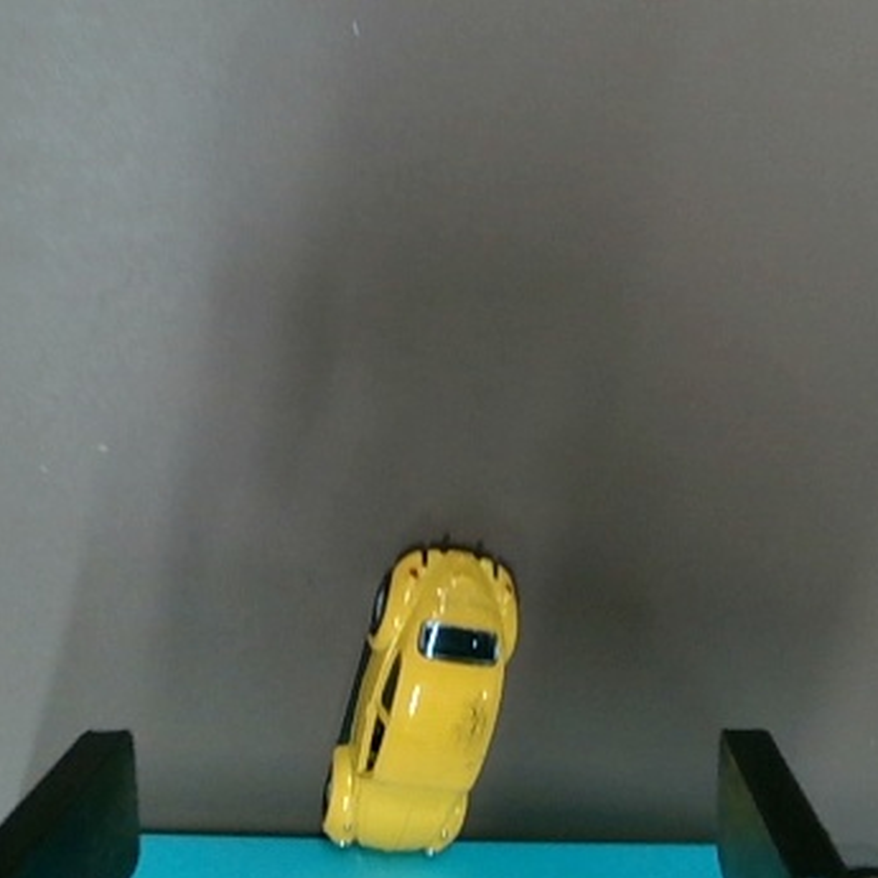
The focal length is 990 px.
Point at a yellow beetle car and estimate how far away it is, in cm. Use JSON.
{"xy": [423, 706], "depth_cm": 30.1}
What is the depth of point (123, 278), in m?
0.288
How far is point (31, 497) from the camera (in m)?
0.295
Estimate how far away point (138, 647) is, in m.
0.313
